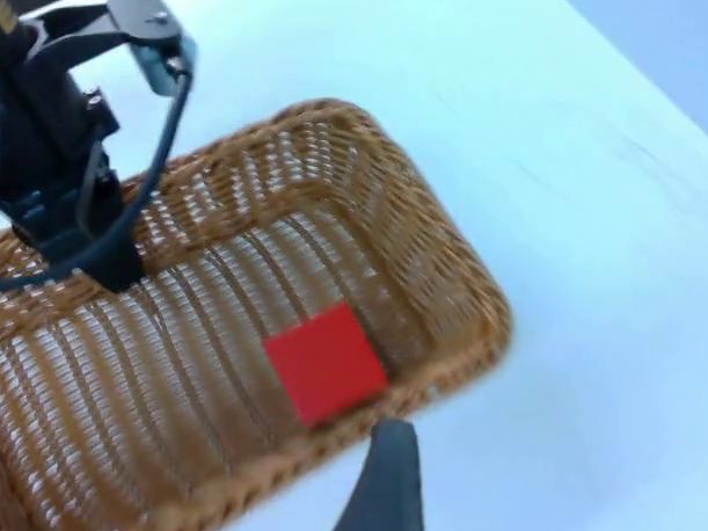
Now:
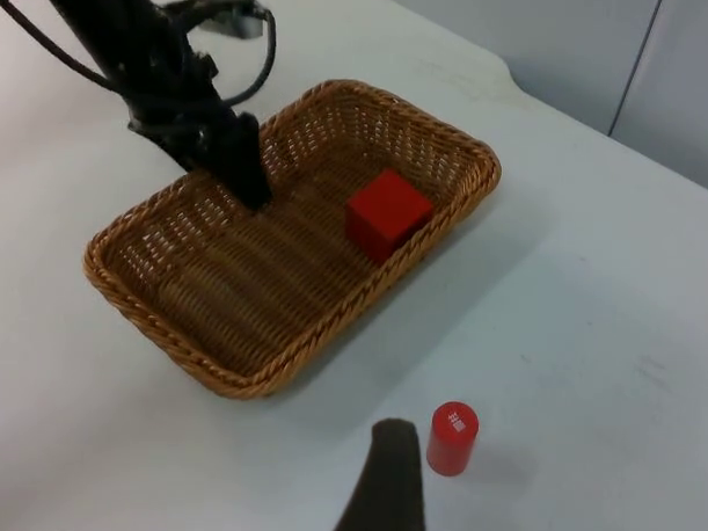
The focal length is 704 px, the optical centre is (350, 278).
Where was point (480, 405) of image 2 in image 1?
out of view
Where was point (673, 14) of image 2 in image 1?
out of view
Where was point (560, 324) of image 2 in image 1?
out of view
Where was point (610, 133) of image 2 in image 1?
out of view
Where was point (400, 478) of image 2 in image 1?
on the gripper
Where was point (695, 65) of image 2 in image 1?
out of view
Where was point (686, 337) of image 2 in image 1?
out of view
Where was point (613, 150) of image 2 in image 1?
out of view
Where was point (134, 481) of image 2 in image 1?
out of view
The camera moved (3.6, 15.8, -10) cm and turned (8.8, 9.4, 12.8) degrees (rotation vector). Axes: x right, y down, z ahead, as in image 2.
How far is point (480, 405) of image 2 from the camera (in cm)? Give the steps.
Match in image 1: out of view, so can't triangulate
Depth by eye ≈ 51.5 cm
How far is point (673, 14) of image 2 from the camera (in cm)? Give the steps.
Match in image 1: out of view, so can't triangulate
Depth by eye ≈ 60.6 cm
